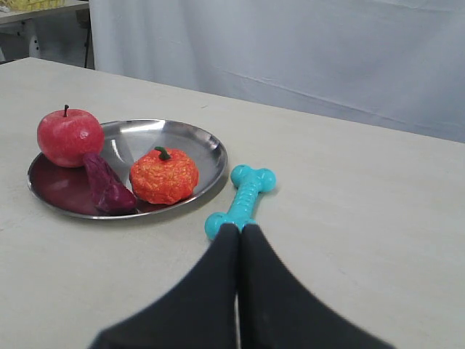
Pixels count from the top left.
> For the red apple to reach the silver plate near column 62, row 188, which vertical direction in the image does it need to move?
down
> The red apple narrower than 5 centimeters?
nope
